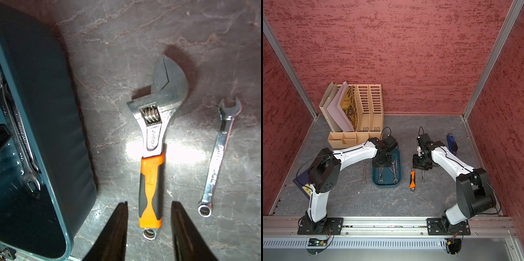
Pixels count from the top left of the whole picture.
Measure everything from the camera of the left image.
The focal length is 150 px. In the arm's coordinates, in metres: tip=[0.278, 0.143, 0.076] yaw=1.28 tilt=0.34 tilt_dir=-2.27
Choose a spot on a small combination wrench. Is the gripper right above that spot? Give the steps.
Small combination wrench: at (218, 156)
Where the gripper would land: (168, 158)
Error right in the picture ~ 0.048 m
Error up in the picture ~ 0.012 m
Picture right, in the arm's axes = (cos(yaw), sin(yaw)) = (cos(1.28), sin(1.28)) = (0.287, 0.958)
Picture up, in the arm's axes = (-sin(yaw), cos(yaw)) = (-0.958, 0.287)
Move = error right * picture right + error up * picture up = 0.048 * (0.287, 0.958) + 0.012 * (-0.958, 0.287) = (0.002, 0.049) m
Goal = tip + move = (0.278, 0.143) + (0.002, 0.049) = (0.280, 0.192) m
Distance to move = sqrt(0.002**2 + 0.049**2) = 0.049 m
Lined up (within 0.02 m)? 0.049 >= 0.02, so no
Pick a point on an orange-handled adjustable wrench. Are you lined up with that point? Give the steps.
Orange-handled adjustable wrench: at (151, 144)
Where the gripper would land: (168, 158)
Error right in the picture ~ -0.015 m
Error up in the picture ~ 0.018 m
Picture right, in the arm's axes = (cos(yaw), sin(yaw)) = (cos(1.28), sin(1.28)) = (0.287, 0.958)
Picture up, in the arm's axes = (-sin(yaw), cos(yaw)) = (-0.958, 0.287)
Move = error right * picture right + error up * picture up = -0.015 * (0.287, 0.958) + 0.018 * (-0.958, 0.287) = (-0.022, -0.009) m
Goal = tip + move = (0.278, 0.143) + (-0.022, -0.009) = (0.256, 0.134) m
Distance to move = sqrt((-0.022)**2 + (-0.009)**2) = 0.024 m
Lined up (within 0.02 m)? 0.024 >= 0.02, so no
